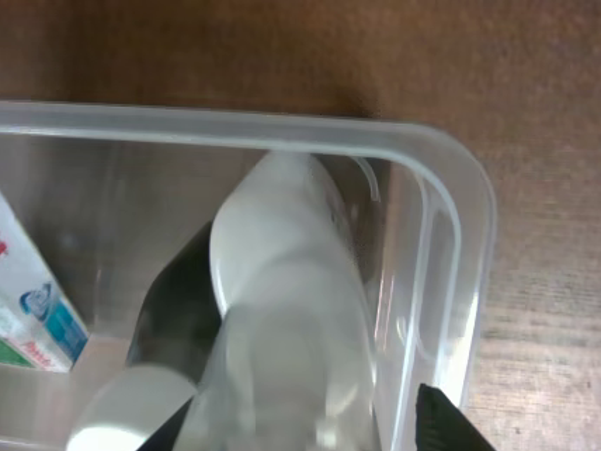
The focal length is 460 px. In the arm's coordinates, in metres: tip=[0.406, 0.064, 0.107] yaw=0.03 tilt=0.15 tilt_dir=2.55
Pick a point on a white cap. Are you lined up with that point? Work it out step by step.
White cap: pixel (146, 394)
Going straight down, the gripper lands at: (328, 243)
Gap right in the picture ≈ -0.037 m
Gap up in the picture ≈ -0.004 m
Picture right, in the arm's axes = (cos(yaw), sin(yaw)) = (cos(0.03), sin(0.03)) = (1.000, 0.030)
Picture up, in the arm's axes = (-sin(yaw), cos(yaw)) = (-0.030, 1.000)
Move = gap right × picture right + gap up × picture up = -0.037 × (1.000, 0.030) + (-0.004) × (-0.030, 1.000) = (-0.037, -0.005) m
Goal = tip + move = (0.406, 0.064) + (-0.037, -0.005) = (0.369, 0.059) m
Length of the move = √((-0.037)² + (-0.005)²) = 0.037 m
Lined up (within 0.02 m)? 0.037 ≥ 0.02, so no
